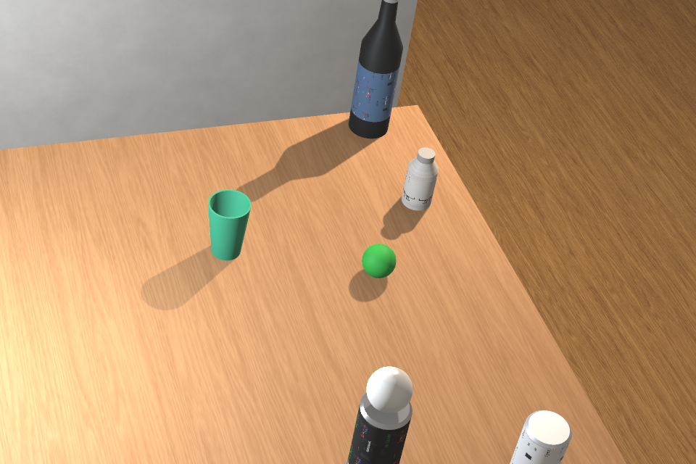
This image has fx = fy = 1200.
Operator: The can at [378, 434] — depth, in m? Number only.
Robot: 1.48
Operator: Range to the bottle at [420, 180], in m? Number only.
Robot: 2.09
Operator: From this vantage point, how far off is point [387, 254], in m? Number only.
Robot: 1.96
